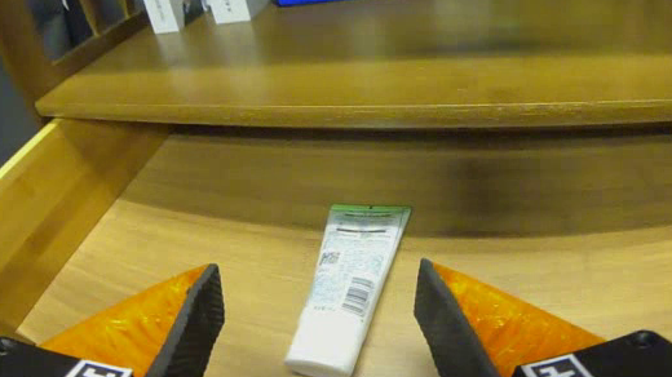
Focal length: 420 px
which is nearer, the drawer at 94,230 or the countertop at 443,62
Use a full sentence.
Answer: Measured from the camera, the closer of the drawer at 94,230 and the countertop at 443,62 is the countertop.
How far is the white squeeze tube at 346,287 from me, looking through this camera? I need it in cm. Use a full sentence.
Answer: The camera sees the white squeeze tube at 346,287 at a depth of 22.6cm.
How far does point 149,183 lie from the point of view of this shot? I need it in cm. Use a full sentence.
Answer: From the viewpoint of this photo, point 149,183 is 35.5cm away.
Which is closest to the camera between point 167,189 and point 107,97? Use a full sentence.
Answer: Comparing point 167,189 with point 107,97, the nearer to the camera is point 107,97.
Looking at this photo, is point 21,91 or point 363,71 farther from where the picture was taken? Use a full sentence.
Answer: Depth comparison of point 21,91 and point 363,71: the farther is point 21,91.
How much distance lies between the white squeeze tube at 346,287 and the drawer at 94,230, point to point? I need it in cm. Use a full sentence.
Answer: The 3D distance between the white squeeze tube at 346,287 and the drawer at 94,230 comes to 22.7cm.
